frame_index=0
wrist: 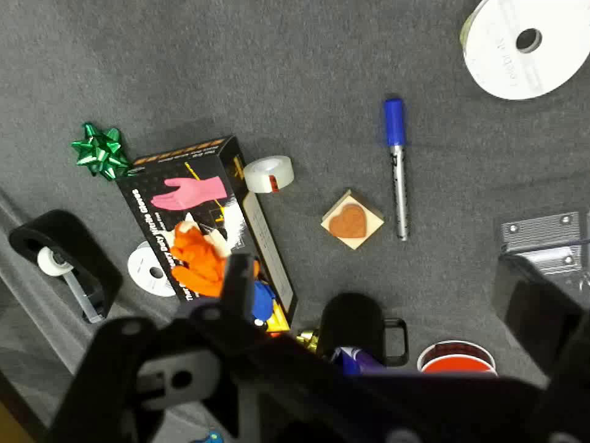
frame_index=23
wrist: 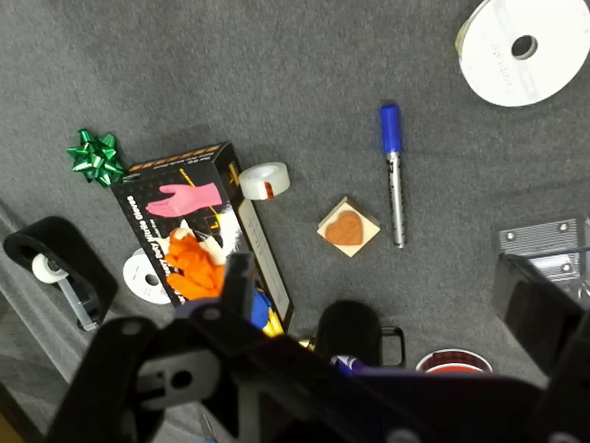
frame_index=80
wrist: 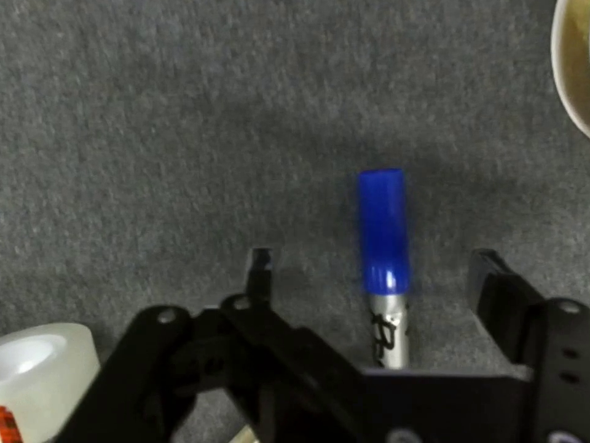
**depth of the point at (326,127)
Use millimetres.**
167

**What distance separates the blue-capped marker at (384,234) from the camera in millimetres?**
162

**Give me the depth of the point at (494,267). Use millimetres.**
146

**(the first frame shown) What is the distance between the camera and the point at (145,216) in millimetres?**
520

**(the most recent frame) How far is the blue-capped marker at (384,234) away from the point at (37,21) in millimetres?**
142

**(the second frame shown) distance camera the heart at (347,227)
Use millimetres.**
512

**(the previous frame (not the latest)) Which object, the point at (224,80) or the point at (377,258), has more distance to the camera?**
point at (377,258)

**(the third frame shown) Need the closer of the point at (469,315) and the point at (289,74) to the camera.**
point at (289,74)

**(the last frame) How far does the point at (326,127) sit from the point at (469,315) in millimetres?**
98

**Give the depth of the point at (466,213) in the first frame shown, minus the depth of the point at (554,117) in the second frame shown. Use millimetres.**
74

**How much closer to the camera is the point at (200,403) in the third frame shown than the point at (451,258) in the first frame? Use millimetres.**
342

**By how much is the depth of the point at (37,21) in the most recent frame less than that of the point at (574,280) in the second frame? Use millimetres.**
337

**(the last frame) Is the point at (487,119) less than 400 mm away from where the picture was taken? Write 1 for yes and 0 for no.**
1

